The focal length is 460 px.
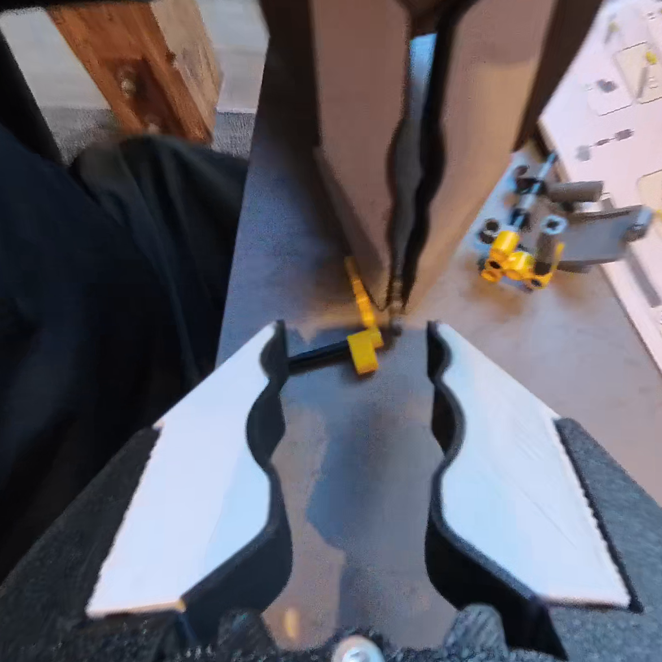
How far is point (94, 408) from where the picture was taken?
0.203 meters

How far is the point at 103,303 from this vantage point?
0.736ft

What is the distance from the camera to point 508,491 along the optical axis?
2.91 inches

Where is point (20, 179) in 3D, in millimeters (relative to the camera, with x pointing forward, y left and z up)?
(215, 134, 63)

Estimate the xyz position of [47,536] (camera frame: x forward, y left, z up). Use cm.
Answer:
(7.0, 4.3, -3.2)

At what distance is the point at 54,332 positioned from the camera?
19.2cm

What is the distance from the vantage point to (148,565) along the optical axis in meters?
0.065

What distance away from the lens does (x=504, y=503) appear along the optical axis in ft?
0.236

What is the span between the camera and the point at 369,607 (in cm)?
14.5

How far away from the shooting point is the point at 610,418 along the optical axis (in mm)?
159

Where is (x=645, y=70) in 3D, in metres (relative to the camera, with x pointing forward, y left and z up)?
(0.193, -0.132, 0.107)

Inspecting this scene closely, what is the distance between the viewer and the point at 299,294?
18.8 cm
